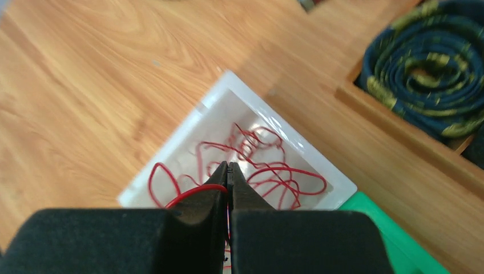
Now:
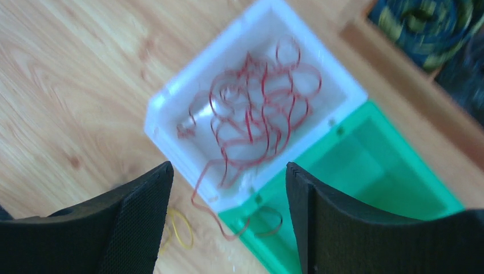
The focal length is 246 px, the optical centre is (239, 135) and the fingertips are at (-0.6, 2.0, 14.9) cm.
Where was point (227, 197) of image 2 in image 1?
out of view
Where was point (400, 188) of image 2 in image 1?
out of view
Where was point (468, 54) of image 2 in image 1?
out of view
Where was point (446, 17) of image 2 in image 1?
[468, 68]
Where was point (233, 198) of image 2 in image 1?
out of view
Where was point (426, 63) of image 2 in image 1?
[445, 131]
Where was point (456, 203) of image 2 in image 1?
out of view
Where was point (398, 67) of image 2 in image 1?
[408, 136]
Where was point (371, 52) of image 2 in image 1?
[374, 118]
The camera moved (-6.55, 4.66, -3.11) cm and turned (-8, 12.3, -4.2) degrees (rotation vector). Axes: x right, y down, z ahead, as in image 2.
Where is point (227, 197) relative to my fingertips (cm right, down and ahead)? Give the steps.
In image 1: out of view, so can't triangulate
Estimated depth: about 23.6 cm
Right of the camera = (x - centre x) * depth / focal length = (227 - 239) * 23.6 / 246 = -1.2 cm
Down from the camera = (y - centre y) * depth / focal length = (197 - 135) * 23.6 / 246 = 5.9 cm
Offset = (right, down, depth) - fingertips = (-1.2, 5.9, 23.6) - (-0.6, 2.0, 14.9) = (-0.6, 3.9, 8.7) cm
Is that point where the fingertips would close? no
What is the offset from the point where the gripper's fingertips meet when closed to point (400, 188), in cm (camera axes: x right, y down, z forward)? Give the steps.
In image 1: out of view, so can't triangulate
Estimated depth: about 25.4 cm
Right of the camera: about 16.8 cm
Down from the camera: about 5.5 cm
Offset = (right, down, depth) - fingertips = (16.8, 5.5, 25.4) - (-0.6, 2.0, 14.9) = (17.4, 3.5, 10.5) cm
Is that point where the fingertips would close? no
